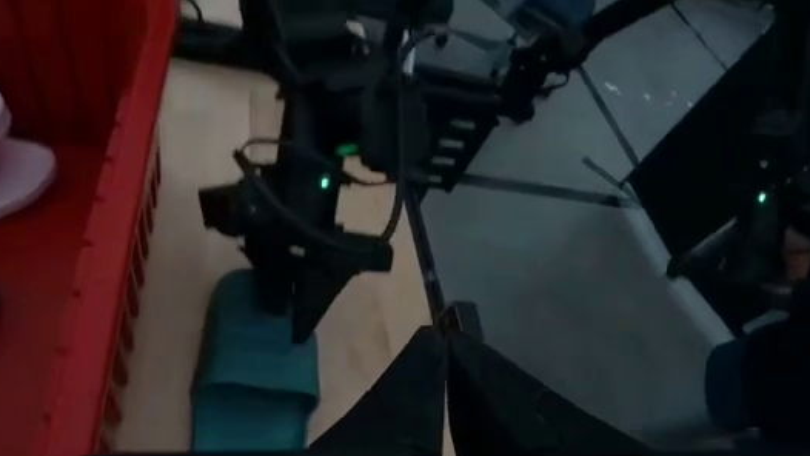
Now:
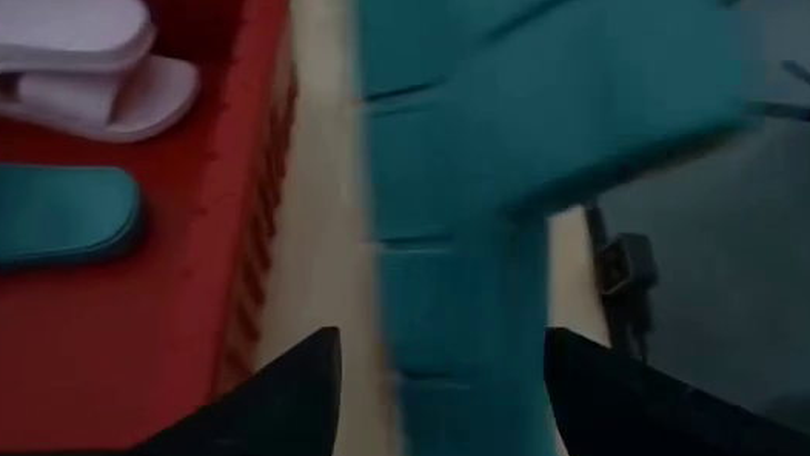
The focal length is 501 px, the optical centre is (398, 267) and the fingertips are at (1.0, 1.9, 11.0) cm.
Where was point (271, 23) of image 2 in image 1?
[145, 129]
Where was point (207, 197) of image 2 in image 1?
[79, 282]
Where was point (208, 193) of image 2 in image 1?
[80, 278]
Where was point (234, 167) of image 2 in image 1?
[112, 255]
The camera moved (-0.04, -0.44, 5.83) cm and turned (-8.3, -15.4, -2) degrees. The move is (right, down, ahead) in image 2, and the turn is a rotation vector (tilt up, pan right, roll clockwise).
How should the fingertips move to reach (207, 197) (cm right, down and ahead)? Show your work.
In image 1: (79, 282)
Lens distortion: small
With the camera's turn undone = (79, 282) rotated by (8.3, 15.4, 2) degrees = (244, 204)
Disparity in x = 244 - 207 = 37 px
Pixels from centre = 244 - 398 = -154 px
Depth = (focal length * move right - pixels from centre * move ahead) / disparity = (501 * (-0.04) - (-154) * 5.83) / 37 = (-20.04 - (-897.82)) / 37 = 877.78 / 37 = 23.7 cm
Right of the camera = (x - centre x) * depth / focal length = (207 - 398) * 23.7 / 501 = -9.0 cm
Down from the camera = (y - centre y) * depth / focal length = (197 - 267) * 23.7 / 501 = -3.3 cm
From the fingertips = (right, down, depth) - fingertips = (-9.0, -3.3, 23.7) - (1.0, 1.9, 11.0) = (-10.0, -5.2, 12.7) cm
If I closed now, would that point be between the fingertips? no
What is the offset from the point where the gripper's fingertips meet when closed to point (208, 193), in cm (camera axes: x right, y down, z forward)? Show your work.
In image 1: (80, 278)
Lens distortion: small, but the point shifts too little to triangulate reliably
Depth ≈ 23.3 cm
Right of the camera = (x - centre x) * depth / focal length = (208 - 398) * 23.3 / 501 = -8.8 cm
Down from the camera = (y - centre y) * depth / focal length = (193 - 267) * 23.3 / 501 = -3.4 cm
From the fingertips = (right, down, depth) - fingertips = (-8.8, -3.4, 23.3) - (1.0, 1.9, 11.0) = (-9.8, -5.3, 12.3) cm
If I closed now, would that point be between the fingertips? no
